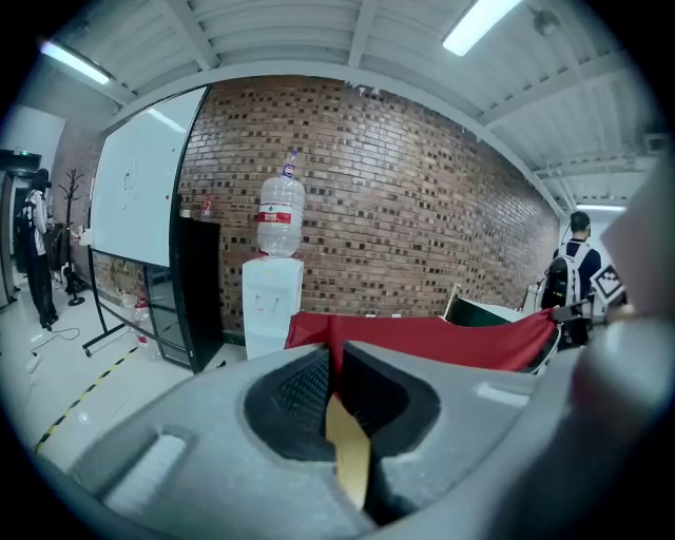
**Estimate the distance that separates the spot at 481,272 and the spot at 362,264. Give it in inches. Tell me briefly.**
The Euclidean distance from the spot at 481,272 to the spot at 362,264 measures 57.2 inches.

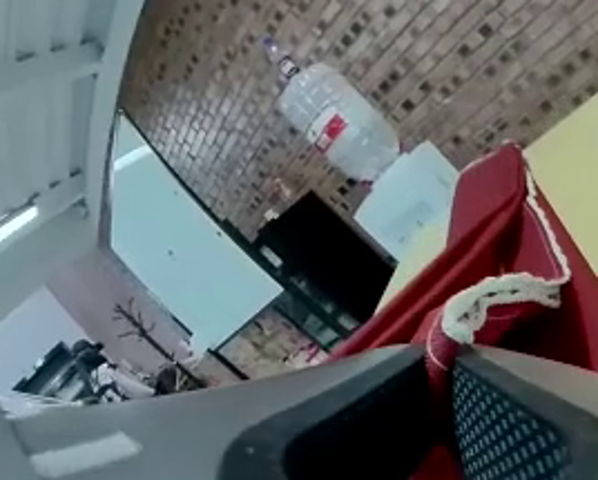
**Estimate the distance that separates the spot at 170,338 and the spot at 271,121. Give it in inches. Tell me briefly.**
The Euclidean distance from the spot at 170,338 to the spot at 271,121 measures 119.7 inches.

